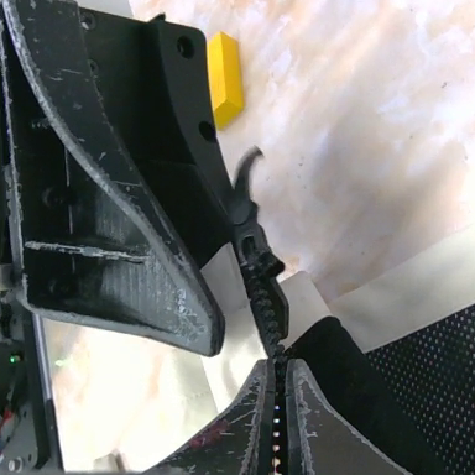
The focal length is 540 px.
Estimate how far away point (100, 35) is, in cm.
18.0
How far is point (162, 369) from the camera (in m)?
0.325
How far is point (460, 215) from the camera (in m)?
0.193
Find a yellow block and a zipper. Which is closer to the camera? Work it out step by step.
Yellow block: pixel (223, 79), depth ~ 30.1 cm
Zipper: pixel (275, 307), depth ~ 16.4 cm
Comparison: 16.4 < 30.1
Closer to the camera: zipper
